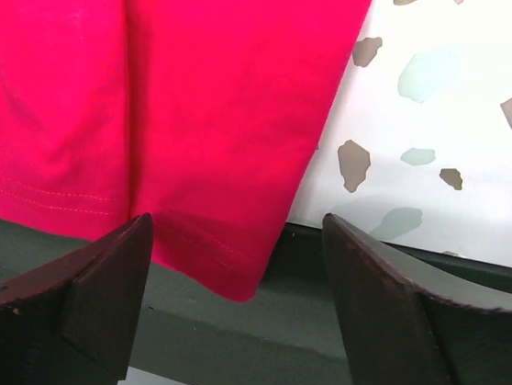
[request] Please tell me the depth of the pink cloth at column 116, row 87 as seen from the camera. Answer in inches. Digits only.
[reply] 5.3
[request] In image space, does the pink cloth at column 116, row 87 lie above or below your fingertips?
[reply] above
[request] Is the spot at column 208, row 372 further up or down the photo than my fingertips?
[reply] down
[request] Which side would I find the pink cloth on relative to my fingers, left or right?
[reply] left
